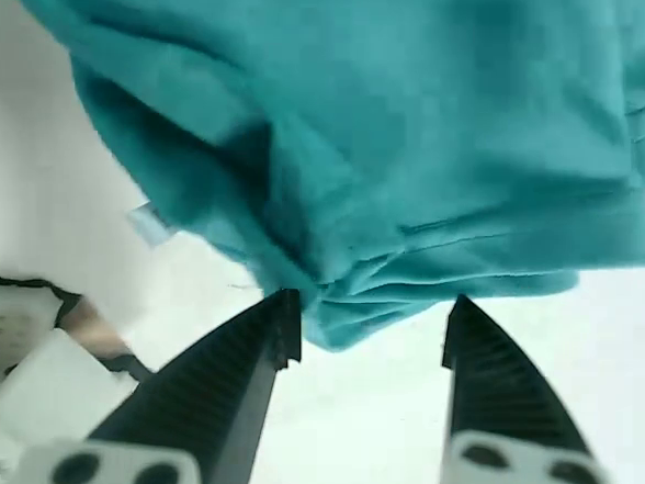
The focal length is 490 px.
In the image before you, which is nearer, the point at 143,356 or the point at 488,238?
the point at 488,238

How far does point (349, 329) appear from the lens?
0.20 metres

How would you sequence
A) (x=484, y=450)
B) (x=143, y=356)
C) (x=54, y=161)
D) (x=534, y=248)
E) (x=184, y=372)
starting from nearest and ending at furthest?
(x=484, y=450) → (x=184, y=372) → (x=534, y=248) → (x=54, y=161) → (x=143, y=356)

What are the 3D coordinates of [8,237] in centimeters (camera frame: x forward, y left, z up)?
(21.1, 13.2, 0.2)

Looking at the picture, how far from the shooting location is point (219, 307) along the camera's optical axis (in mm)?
217

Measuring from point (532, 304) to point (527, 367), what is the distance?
0.11 metres

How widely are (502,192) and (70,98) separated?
6.01 inches

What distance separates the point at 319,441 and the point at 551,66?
0.660 feet

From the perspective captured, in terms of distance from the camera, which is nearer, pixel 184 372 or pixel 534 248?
pixel 184 372

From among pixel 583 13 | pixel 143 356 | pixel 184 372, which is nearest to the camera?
pixel 184 372

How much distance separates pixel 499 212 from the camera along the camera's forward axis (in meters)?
0.16

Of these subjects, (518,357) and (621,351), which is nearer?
(518,357)

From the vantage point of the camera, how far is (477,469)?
0.236 feet

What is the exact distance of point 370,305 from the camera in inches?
7.47

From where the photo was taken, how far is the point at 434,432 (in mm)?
241

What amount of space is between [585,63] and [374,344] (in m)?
0.14

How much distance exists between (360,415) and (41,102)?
0.19m

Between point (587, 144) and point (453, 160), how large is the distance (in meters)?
0.04

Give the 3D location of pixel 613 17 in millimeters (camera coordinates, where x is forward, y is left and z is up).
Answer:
(127, -75, 58)

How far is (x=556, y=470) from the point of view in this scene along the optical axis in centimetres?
7.2

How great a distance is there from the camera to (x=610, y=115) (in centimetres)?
13.8

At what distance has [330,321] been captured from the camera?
191 mm

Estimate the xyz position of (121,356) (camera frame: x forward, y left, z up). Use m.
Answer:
(0.239, 0.096, -0.054)
